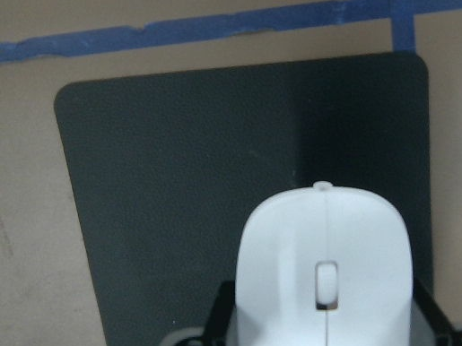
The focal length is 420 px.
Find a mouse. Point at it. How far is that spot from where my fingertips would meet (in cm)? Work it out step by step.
Where the fingertips would meet: pixel (319, 300), depth ≈ 16.0 cm
Mouse: pixel (324, 276), depth ≈ 13.5 cm
Ahead = object depth - fingertip depth = 13.5 - 16.0 = -2.5 cm
Right of the fingertips ≈ 0.0 cm
Down from the fingertips ≈ -1.7 cm
Straight-line distance = √(ahead² + right² + down²) = √((-2.5)² + 0.0² + (-1.7)²) = 3.0 cm
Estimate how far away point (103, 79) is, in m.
0.18
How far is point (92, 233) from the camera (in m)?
0.20
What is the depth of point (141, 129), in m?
0.19
